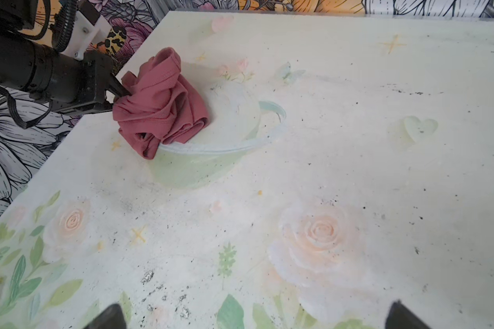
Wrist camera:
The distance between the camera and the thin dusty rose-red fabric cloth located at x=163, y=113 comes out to 39 cm.
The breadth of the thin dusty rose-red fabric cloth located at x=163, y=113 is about 12 cm.
